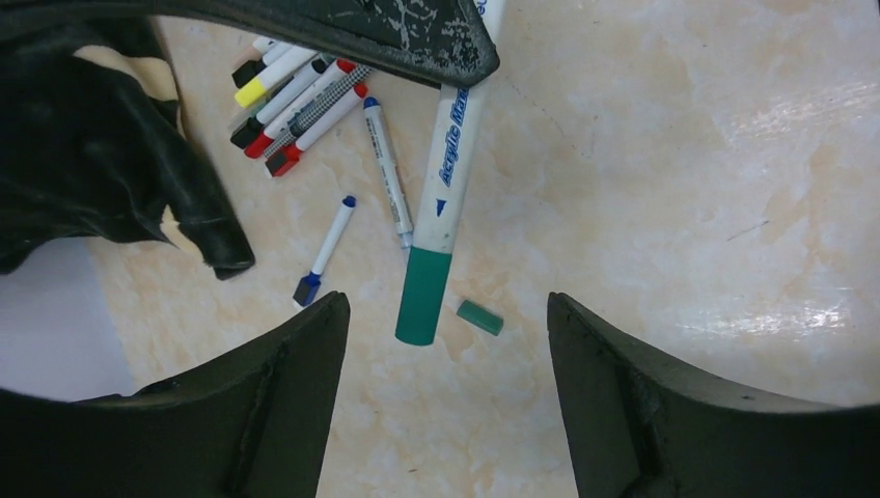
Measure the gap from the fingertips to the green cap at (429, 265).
Something like 2.4 centimeters.
